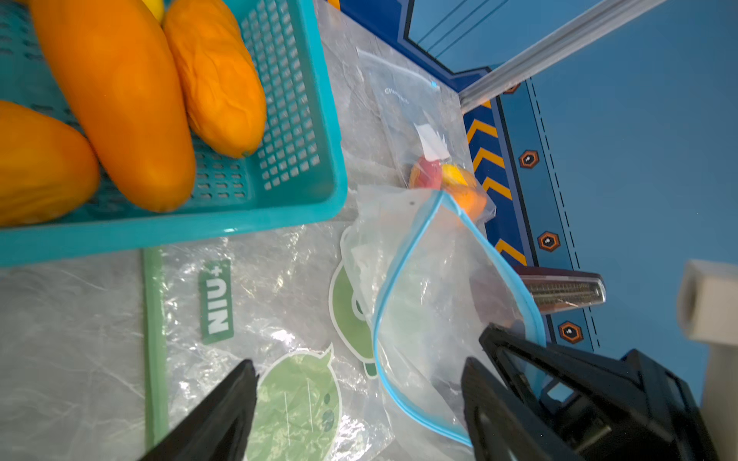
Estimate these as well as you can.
The fingertips would draw level with the green strip at pixel (157, 397) after a forward move of 5.7 centimetres.
I can touch the teal basket at pixel (283, 188) with my fingertips by moving 7.6 centimetres left, 0.6 centimetres up and 17.7 centimetres forward.
Measured against the claw, the green strip at pixel (157, 397) lies left.
